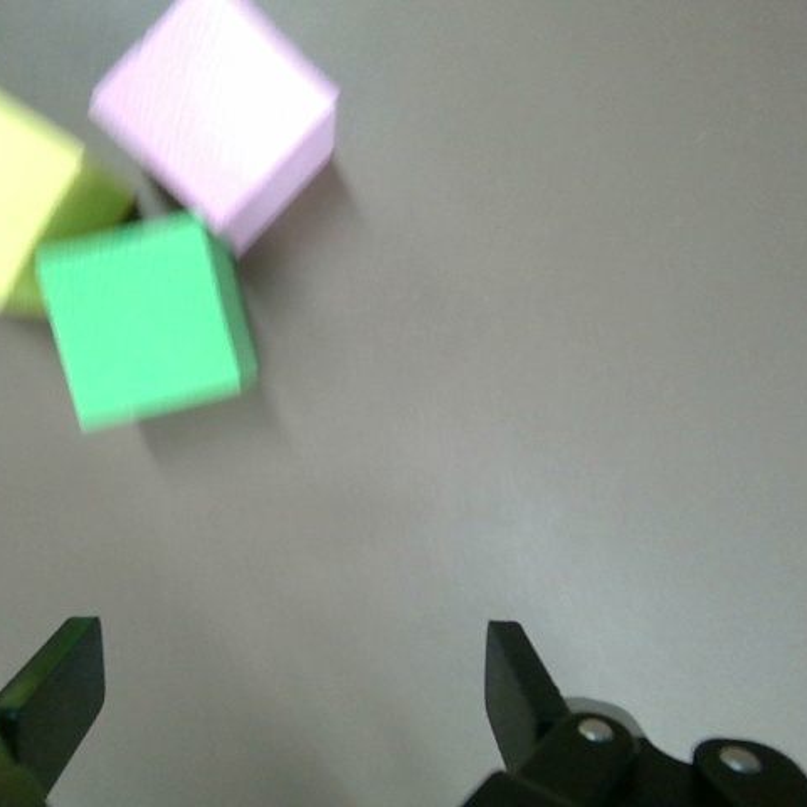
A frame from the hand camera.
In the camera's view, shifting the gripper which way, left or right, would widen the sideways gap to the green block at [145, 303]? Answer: Right
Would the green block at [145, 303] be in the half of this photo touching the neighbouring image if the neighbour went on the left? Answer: Yes
